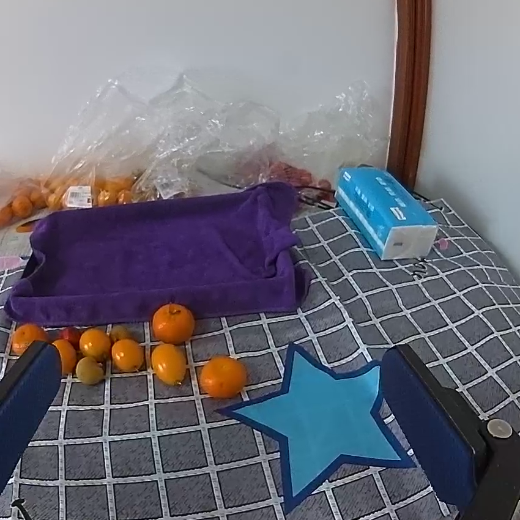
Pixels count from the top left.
Would the blue tissue pack take up more room on the table than the oval orange fruit at (x=222, y=377)?

Yes

To stop the blue star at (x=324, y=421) from being pushed sideways into the oval orange fruit at (x=222, y=377), which side of the blue star should a stopper go on, right or left, as the camera sees it?

Left

Say the blue tissue pack is blown leftward. Does it drift toward the middle or the edge of the image?

The middle

Which of the oval orange fruit at (x=222, y=377) or the blue tissue pack would be the wrong answer to 'which is bigger in real life?'

The oval orange fruit

To line the blue star up horizontally with the oval orange fruit at (x=222, y=377) in the image, which way should it not slide, left or right?

Right

A crop window starts centred on the image; to bring it closer to the blue tissue pack, should it slide left or right?

Right

